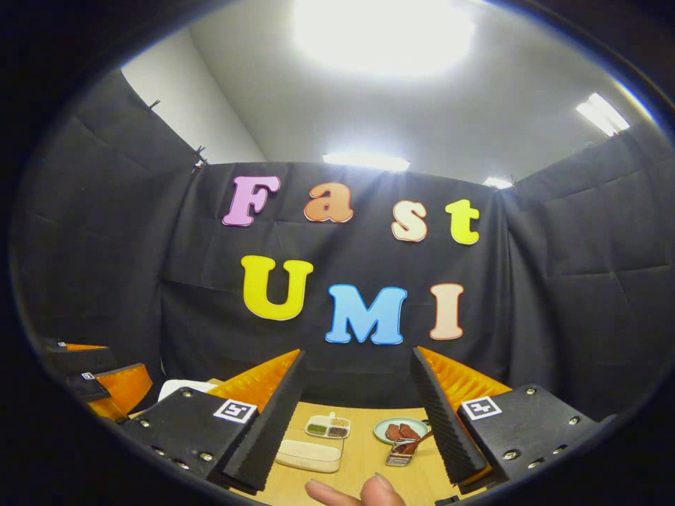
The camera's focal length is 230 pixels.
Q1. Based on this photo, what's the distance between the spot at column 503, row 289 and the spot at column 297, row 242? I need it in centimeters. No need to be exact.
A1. ~106 cm

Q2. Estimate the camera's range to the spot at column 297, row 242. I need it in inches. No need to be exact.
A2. ~40 in

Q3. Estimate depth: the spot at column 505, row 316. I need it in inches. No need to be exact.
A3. ~34 in

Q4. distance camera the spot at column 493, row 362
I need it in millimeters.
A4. ~787 mm

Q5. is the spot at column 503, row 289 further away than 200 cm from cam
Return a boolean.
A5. false

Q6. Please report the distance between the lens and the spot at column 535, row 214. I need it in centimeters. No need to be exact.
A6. ~88 cm

